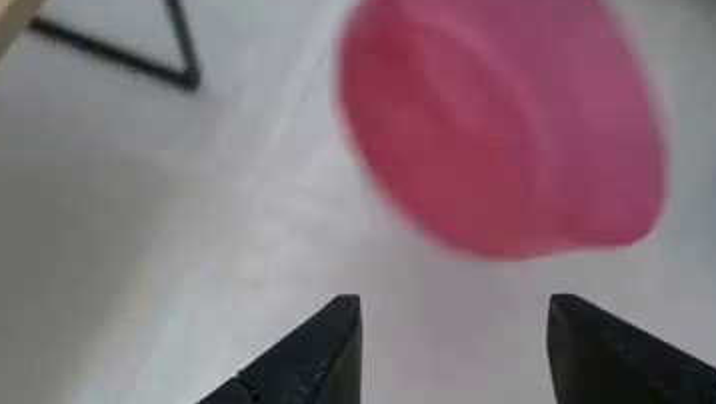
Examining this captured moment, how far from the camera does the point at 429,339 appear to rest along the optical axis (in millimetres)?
331

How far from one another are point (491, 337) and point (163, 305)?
0.552ft

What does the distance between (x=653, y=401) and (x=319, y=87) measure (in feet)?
1.114

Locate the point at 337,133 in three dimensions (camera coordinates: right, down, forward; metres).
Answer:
(-0.012, -0.040, 0.378)

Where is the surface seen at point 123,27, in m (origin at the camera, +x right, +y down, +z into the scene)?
(-0.141, -0.106, 0.401)

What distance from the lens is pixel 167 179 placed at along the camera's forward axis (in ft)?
1.181

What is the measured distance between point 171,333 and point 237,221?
0.067m

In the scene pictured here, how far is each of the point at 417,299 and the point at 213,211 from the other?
0.390 ft

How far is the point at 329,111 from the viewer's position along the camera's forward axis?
384 mm

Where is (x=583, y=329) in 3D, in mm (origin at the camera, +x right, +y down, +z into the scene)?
(32, 18, 89)

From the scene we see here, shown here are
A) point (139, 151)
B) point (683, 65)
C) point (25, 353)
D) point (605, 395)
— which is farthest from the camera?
point (683, 65)

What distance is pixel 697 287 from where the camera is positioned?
1.156 ft

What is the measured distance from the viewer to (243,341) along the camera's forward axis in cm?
32.6

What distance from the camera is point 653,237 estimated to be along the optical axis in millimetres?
363

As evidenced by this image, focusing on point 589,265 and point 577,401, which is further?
point 589,265

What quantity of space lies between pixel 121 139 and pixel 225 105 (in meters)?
0.060

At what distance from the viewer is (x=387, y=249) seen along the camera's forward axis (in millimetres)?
351

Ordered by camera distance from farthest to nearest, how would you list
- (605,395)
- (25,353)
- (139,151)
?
1. (139,151)
2. (25,353)
3. (605,395)

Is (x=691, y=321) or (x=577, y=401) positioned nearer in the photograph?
(x=577, y=401)

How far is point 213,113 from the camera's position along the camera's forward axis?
37.9 centimetres

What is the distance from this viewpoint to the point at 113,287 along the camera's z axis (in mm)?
334

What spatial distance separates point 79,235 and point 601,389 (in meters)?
0.315

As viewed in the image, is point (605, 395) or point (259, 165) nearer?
point (605, 395)
